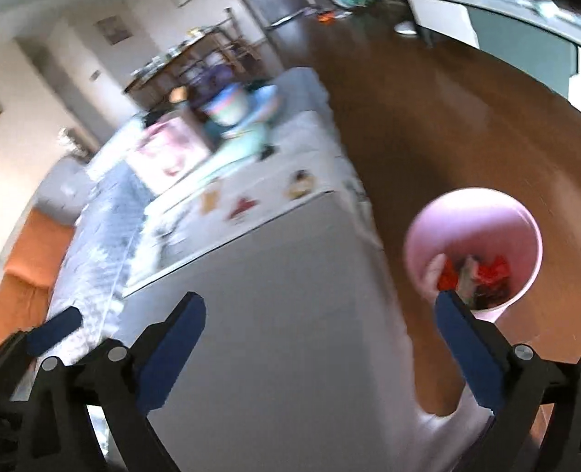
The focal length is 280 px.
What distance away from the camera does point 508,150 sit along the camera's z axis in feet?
2.348

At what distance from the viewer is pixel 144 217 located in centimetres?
147.8

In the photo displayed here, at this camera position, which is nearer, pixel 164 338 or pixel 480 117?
pixel 164 338

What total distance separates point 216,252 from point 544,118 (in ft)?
3.924

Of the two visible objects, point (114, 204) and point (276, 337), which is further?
point (114, 204)

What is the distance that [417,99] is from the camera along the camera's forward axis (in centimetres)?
111.2

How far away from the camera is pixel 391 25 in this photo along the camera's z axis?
6.058ft

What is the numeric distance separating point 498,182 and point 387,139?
50.7 cm

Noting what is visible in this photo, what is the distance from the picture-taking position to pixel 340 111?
1376mm

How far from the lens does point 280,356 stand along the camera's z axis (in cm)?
33.4

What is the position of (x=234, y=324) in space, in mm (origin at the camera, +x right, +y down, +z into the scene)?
(-85, 132, 401)

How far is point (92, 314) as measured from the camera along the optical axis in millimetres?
956

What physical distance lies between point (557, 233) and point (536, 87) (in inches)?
30.40

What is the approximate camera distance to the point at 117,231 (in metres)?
1.258

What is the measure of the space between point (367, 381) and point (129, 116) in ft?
12.587

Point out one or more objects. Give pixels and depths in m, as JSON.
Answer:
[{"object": "brown wood floor", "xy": [480, 109], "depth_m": 0.872}, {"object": "pink bin", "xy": [473, 212], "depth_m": 0.476}]

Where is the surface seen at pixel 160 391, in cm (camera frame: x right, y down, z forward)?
(-4.3, 5.1, 7.5)

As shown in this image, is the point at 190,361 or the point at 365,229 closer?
the point at 190,361
